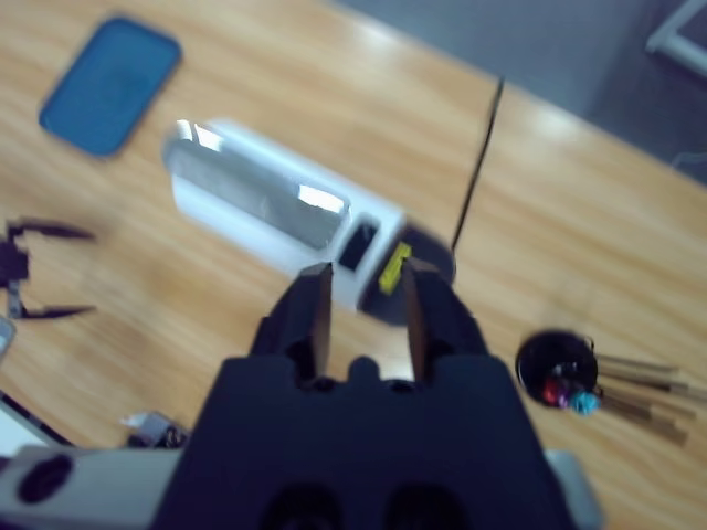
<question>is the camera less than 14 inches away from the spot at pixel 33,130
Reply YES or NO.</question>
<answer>NO.</answer>
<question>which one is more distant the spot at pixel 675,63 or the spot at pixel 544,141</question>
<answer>The spot at pixel 675,63.</answer>
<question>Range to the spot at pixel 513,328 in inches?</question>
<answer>18.4 inches.</answer>
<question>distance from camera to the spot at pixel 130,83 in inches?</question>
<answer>20.3 inches.</answer>
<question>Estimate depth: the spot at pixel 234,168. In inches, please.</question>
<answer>10.7 inches.</answer>
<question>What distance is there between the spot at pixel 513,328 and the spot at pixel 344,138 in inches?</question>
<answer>14.8 inches.</answer>
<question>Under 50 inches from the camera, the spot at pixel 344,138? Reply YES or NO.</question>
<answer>YES.</answer>
